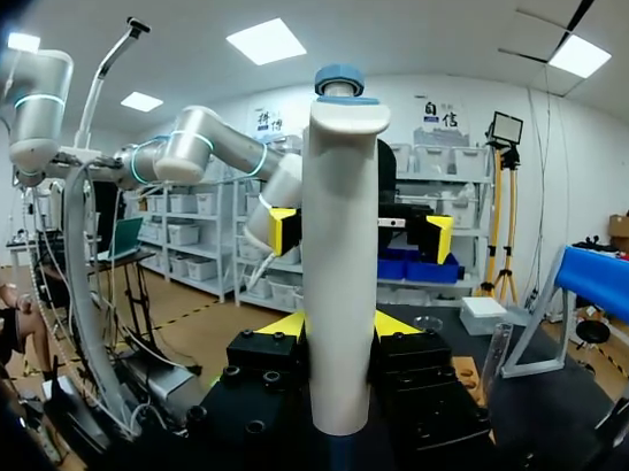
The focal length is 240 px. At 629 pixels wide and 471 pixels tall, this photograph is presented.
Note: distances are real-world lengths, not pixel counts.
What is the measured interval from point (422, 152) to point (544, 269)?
192.0 cm

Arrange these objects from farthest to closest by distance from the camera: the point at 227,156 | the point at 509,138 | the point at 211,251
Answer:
1. the point at 211,251
2. the point at 509,138
3. the point at 227,156

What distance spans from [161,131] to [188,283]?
299.3 cm

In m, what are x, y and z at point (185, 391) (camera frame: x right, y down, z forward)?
(-0.587, 0.686, 0.795)

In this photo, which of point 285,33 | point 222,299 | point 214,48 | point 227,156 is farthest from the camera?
point 222,299

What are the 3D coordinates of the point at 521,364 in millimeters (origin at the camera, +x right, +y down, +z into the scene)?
(427, 290, 318)

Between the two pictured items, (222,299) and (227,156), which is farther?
(222,299)

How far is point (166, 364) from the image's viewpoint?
0.848 meters

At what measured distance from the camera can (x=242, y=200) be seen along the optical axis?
8.807 ft

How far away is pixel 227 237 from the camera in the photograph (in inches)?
110.47

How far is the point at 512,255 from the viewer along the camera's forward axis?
6.083ft

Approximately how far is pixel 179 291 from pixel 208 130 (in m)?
2.852

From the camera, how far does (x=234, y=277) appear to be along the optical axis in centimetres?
251.1

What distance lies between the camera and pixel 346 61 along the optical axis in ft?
6.695

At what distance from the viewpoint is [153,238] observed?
3.221 meters

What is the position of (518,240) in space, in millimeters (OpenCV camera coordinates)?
(2039, 83, 1816)

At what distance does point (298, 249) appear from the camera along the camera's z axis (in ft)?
7.234

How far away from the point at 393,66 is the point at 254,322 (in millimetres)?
2941

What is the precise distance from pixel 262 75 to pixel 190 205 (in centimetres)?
184.8

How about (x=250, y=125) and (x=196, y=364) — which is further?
(x=250, y=125)

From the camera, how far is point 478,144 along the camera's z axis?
190.5 cm

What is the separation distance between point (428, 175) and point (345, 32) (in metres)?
1.464

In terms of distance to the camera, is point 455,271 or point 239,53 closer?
point 455,271
